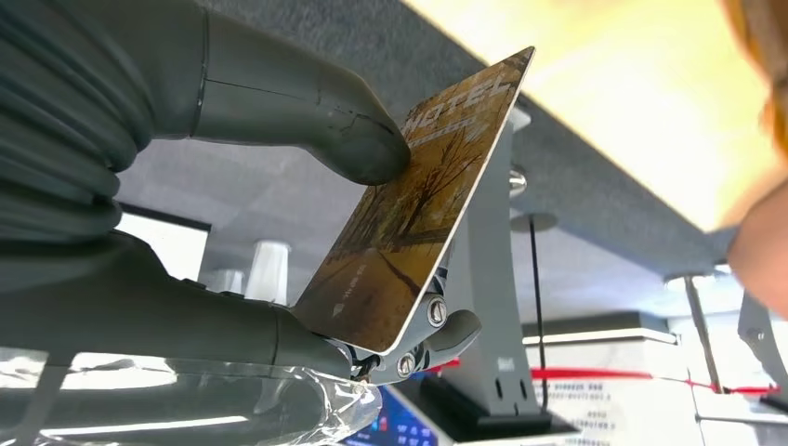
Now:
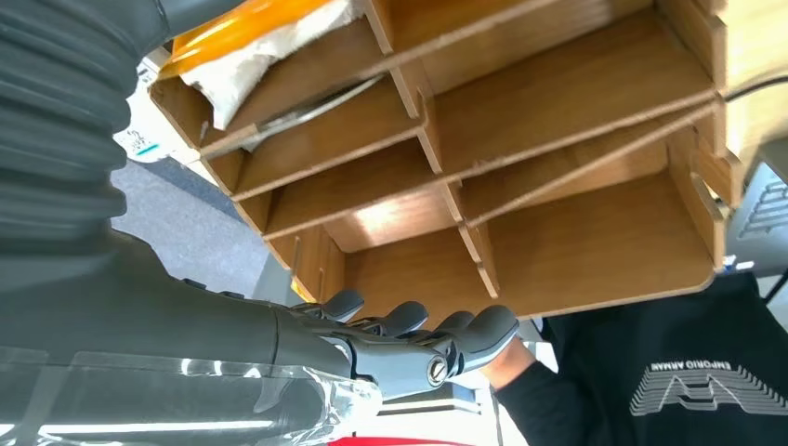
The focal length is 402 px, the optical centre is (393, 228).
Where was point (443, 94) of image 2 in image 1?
out of view
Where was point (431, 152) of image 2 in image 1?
out of view
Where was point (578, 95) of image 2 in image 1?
out of view
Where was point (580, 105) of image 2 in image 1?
out of view
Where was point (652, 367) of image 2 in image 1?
out of view
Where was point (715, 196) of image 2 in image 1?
out of view
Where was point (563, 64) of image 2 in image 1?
out of view
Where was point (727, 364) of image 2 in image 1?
out of view
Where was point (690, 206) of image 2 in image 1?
out of view
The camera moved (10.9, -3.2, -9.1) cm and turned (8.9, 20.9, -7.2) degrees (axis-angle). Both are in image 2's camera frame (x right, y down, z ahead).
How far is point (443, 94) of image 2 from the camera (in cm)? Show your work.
Match in image 1: out of view, so can't triangulate
Depth by eye ≈ 19.0 cm
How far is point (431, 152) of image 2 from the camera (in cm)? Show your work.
Match in image 1: out of view, so can't triangulate
Depth by eye ≈ 16.0 cm
